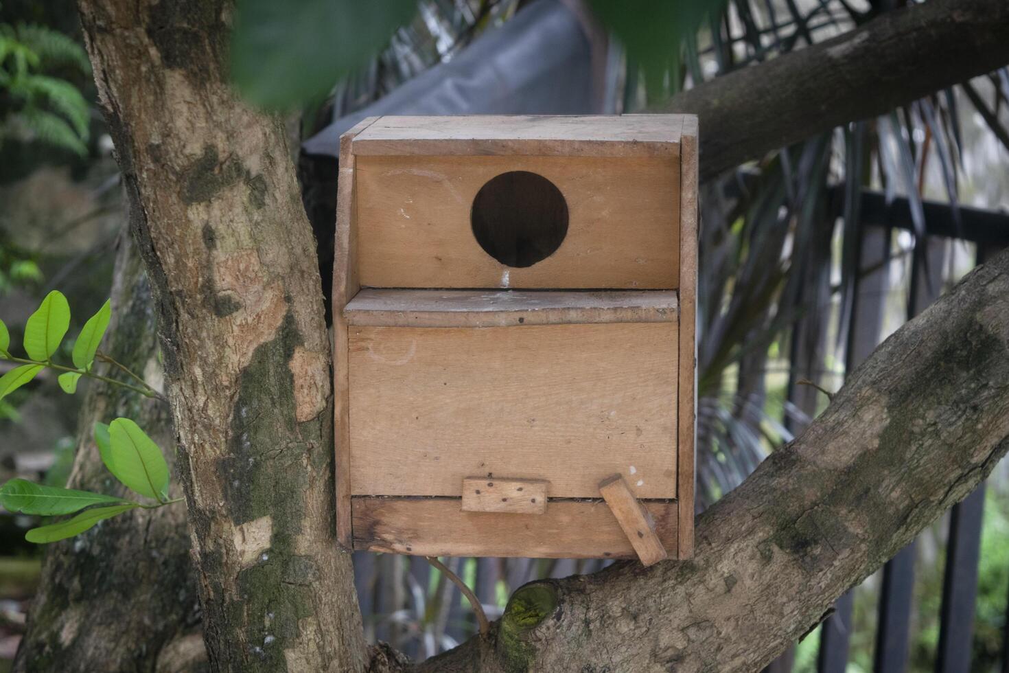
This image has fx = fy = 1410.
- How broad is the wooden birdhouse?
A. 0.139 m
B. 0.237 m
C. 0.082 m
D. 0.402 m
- B.
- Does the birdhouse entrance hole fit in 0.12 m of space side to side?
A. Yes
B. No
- A.
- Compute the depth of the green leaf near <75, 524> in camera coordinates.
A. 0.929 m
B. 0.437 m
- A.
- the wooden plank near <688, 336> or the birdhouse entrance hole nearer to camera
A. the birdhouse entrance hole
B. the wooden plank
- B.
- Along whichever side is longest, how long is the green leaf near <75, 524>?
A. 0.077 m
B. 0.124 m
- A.
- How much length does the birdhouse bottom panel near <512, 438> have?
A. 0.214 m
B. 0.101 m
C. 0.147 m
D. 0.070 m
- A.
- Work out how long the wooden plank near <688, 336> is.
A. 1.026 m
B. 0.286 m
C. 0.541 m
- B.
